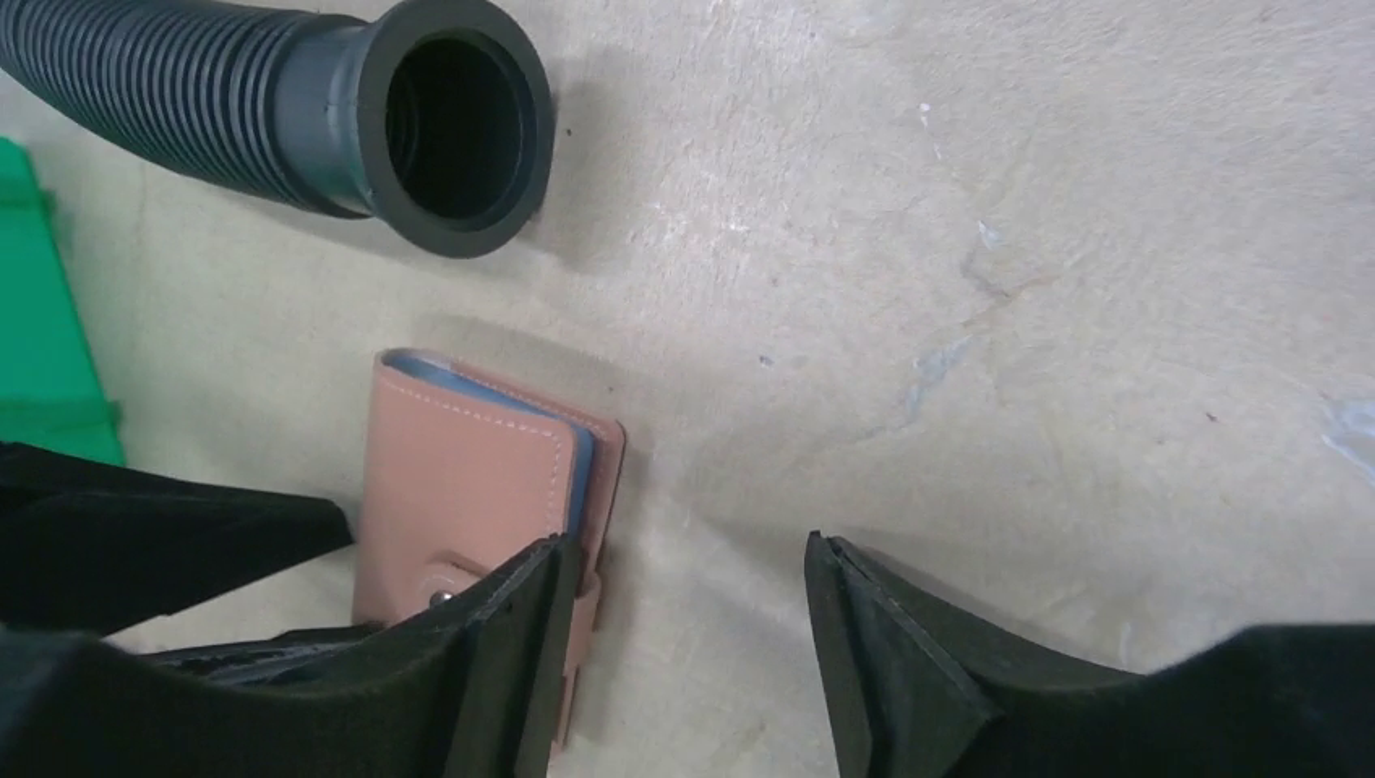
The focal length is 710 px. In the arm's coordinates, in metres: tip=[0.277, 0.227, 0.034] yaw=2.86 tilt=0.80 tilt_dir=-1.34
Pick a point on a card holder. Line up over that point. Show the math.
Card holder: pixel (493, 461)
Where the gripper would land: (734, 497)
Gap right in the image ≈ -0.053 m
Gap up in the image ≈ 0.009 m
Image right, in the arm's axes = (cos(yaw), sin(yaw)) = (cos(2.86), sin(2.86)) = (-0.961, 0.278)
Image up, in the arm's axes = (-sin(yaw), cos(yaw)) = (-0.278, -0.961)
Move = gap right × image right + gap up × image up = -0.053 × (-0.961, 0.278) + 0.009 × (-0.278, -0.961) = (0.048, -0.023) m
New position = tip + move = (0.277, 0.227) + (0.048, -0.023) = (0.325, 0.204) m
Length of the move = √(0.048² + (-0.023)²) = 0.053 m
Already lined up (within 0.02 m)? 0.053 ≥ 0.02, so no
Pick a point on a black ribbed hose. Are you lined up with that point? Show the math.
Black ribbed hose: pixel (336, 114)
Where the gripper would land: (734, 497)
Gap right in the image ≈ -0.064 m
Gap up in the image ≈ 0.084 m
Image right, in the arm's axes = (cos(yaw), sin(yaw)) = (cos(2.86), sin(2.86)) = (-0.961, 0.278)
Image up, in the arm's axes = (-sin(yaw), cos(yaw)) = (-0.278, -0.961)
Move = gap right × image right + gap up × image up = -0.064 × (-0.961, 0.278) + 0.084 × (-0.278, -0.961) = (0.038, -0.099) m
New position = tip + move = (0.277, 0.227) + (0.038, -0.099) = (0.315, 0.128) m
Length of the move = √(0.038² + (-0.099)²) = 0.106 m
Lined up (within 0.02 m)? 0.106 ≥ 0.02, so no
